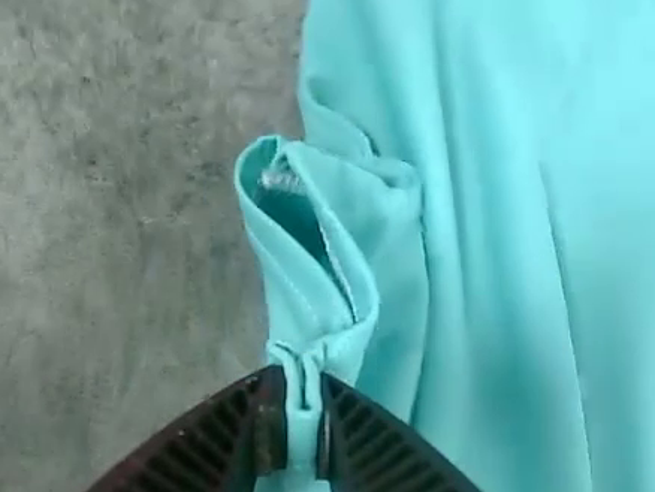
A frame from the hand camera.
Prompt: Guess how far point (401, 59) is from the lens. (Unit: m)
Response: 0.189

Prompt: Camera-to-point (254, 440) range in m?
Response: 0.118

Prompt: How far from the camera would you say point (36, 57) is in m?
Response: 0.195

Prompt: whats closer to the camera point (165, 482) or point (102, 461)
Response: point (165, 482)

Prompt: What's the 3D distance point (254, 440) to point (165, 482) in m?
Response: 0.023

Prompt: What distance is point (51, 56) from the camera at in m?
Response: 0.196

